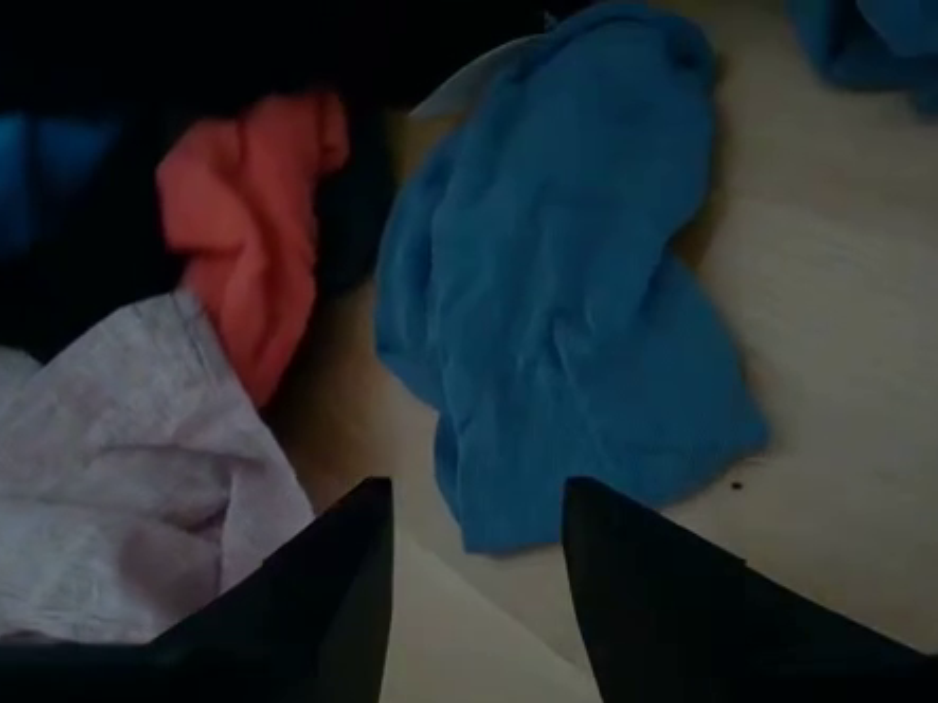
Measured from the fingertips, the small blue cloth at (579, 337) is 7.6 centimeters away.
